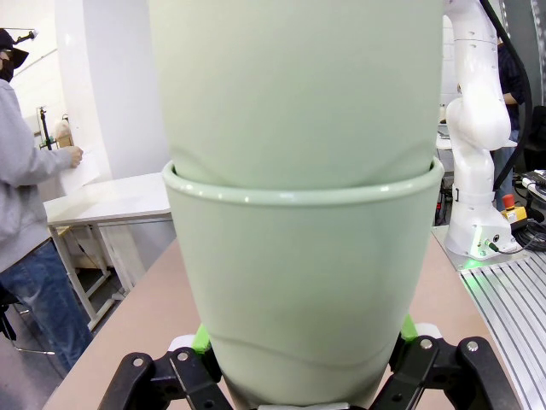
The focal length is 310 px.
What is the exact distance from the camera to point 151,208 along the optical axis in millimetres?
1053

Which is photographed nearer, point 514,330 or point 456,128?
point 514,330

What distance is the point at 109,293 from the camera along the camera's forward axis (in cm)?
217.7

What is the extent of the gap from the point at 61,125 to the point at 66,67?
893 mm

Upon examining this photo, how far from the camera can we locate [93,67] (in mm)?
1507

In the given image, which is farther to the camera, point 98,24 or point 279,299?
point 98,24

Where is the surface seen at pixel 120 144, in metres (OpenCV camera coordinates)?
(-1.056, -0.508, 1.824)

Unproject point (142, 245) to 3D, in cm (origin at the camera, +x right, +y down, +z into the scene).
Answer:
(-97.6, 17.3, 205.3)

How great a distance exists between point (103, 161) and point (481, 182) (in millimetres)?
1954

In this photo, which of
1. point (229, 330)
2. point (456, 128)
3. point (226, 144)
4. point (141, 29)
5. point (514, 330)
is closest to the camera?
point (226, 144)

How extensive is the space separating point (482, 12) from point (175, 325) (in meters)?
0.875

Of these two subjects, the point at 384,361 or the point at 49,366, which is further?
the point at 49,366

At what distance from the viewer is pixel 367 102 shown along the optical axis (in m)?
0.054

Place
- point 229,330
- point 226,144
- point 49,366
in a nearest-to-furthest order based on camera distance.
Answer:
point 226,144
point 229,330
point 49,366

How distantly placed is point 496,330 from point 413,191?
0.616 metres

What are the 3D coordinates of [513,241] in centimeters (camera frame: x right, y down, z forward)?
(64.8, 5.5, 68.3)

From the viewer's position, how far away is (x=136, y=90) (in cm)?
200.3

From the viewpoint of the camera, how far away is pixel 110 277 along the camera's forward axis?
2394 millimetres

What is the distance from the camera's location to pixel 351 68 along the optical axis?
5.1 centimetres

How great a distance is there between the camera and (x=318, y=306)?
73 mm

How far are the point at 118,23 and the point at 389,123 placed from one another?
2441mm

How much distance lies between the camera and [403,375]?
8.1 centimetres

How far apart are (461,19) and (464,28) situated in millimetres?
24
